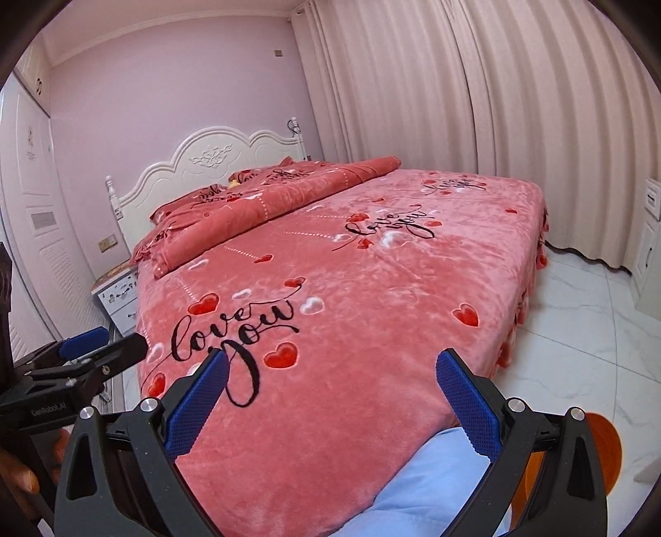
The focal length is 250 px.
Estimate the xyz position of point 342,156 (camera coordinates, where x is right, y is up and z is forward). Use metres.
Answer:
(0.128, 1.221, 2.311)

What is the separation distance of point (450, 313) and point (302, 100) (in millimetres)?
2723

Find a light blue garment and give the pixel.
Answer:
[417,492]

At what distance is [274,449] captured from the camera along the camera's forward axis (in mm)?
235

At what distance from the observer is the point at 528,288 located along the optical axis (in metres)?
0.635

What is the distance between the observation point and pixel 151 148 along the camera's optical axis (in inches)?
58.10

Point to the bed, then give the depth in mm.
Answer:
(371,268), 546 mm

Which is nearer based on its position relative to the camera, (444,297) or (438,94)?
(444,297)

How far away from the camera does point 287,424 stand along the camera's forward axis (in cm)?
26.1

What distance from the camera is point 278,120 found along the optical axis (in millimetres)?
2136

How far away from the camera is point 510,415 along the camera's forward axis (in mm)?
61

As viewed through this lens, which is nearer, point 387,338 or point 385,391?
point 385,391

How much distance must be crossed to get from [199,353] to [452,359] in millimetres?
431

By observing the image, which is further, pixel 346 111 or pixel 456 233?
pixel 346 111

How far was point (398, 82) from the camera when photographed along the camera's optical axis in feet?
4.939

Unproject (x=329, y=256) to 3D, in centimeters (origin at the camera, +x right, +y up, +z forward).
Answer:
(0.2, 6.1, 64.6)

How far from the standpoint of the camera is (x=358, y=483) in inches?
8.14

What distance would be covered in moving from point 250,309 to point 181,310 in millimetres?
215

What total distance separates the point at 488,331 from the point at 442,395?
0.492ft

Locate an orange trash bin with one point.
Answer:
[605, 446]
